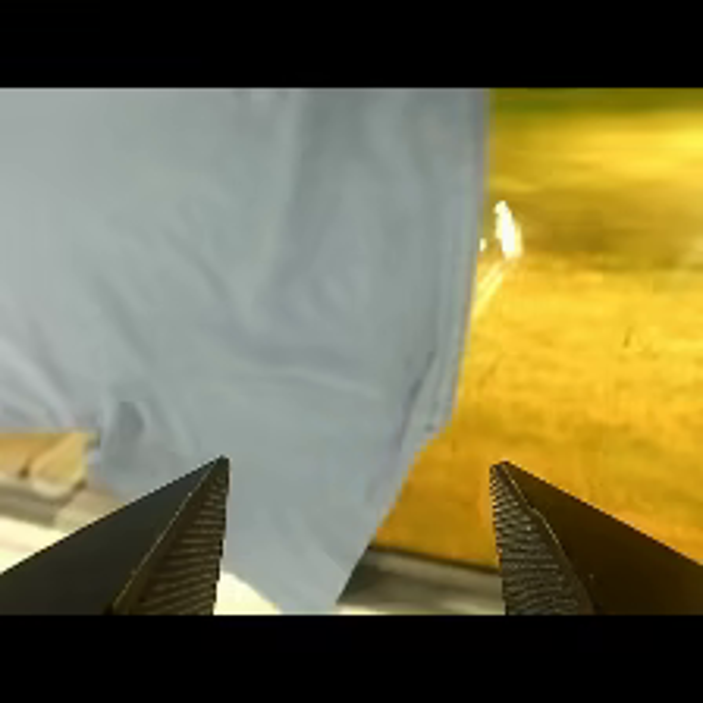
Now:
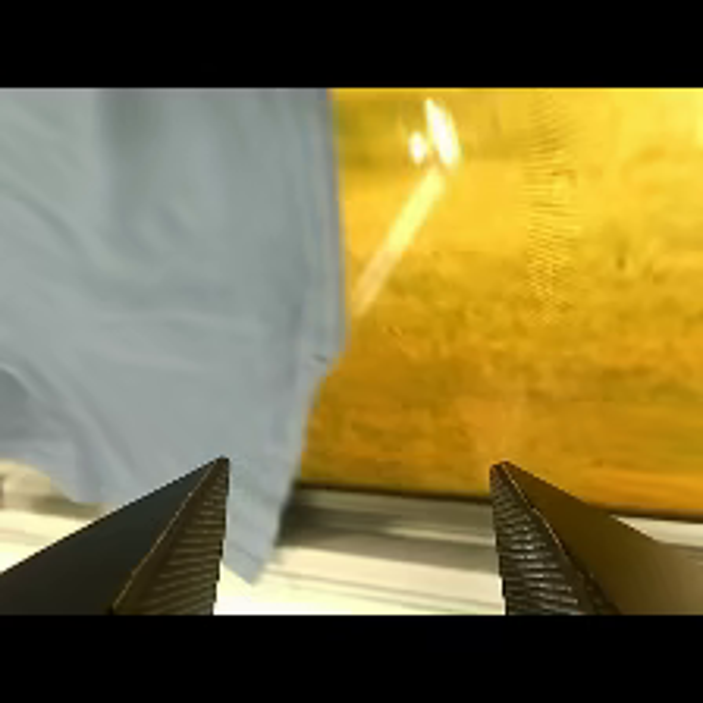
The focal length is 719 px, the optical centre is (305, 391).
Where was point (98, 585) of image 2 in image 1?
on the gripper
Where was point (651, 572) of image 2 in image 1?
on the gripper
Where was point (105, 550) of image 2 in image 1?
on the gripper
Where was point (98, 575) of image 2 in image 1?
on the gripper
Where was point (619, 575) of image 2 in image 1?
on the gripper
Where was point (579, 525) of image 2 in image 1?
on the gripper
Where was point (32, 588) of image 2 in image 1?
on the gripper
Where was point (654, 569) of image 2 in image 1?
on the gripper
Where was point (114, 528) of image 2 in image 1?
on the gripper
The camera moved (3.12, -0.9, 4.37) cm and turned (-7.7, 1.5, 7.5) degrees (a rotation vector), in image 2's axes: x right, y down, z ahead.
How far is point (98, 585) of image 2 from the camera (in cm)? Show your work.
In image 1: it moves with the camera, so can't triangulate
Estimated depth ≈ 12.0 cm
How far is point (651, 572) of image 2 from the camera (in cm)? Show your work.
In image 1: it moves with the camera, so can't triangulate
Estimated depth ≈ 11.6 cm
